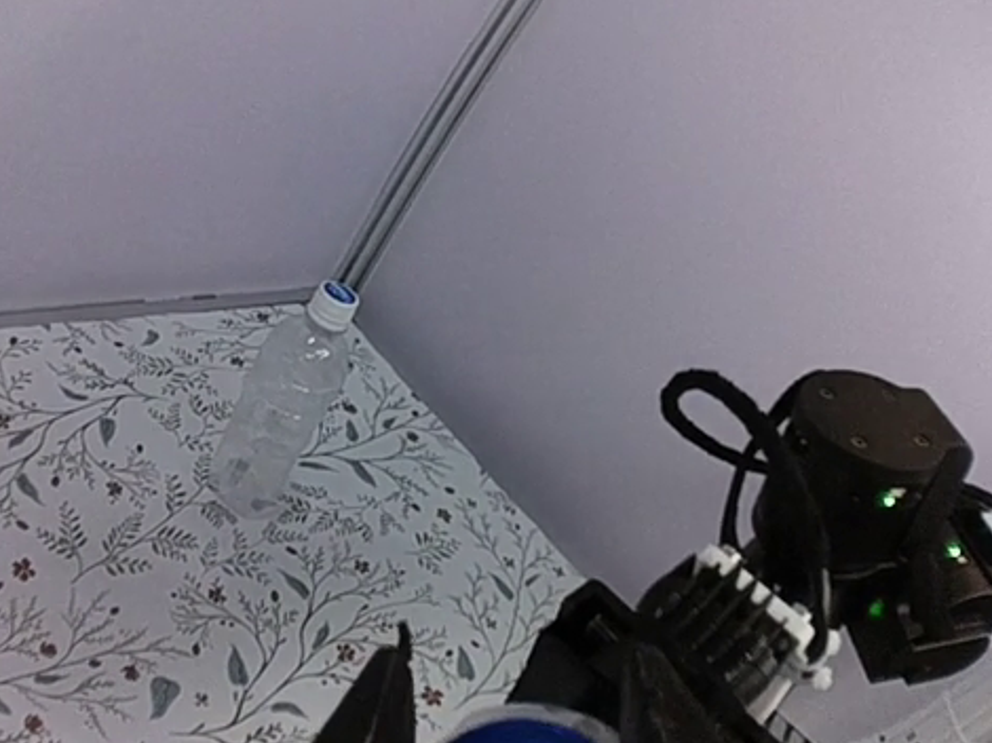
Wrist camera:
Which is nearer to bumping into the bottom border of the picture: the plain bottle at (275, 423) or the whitish-blue cap at (334, 302)? -> the plain bottle
Were the photo printed and hung upside down on a wall, which of the whitish-blue cap at (334, 302) or the plain bottle at (275, 423) would be seen nearer the ceiling? -> the plain bottle
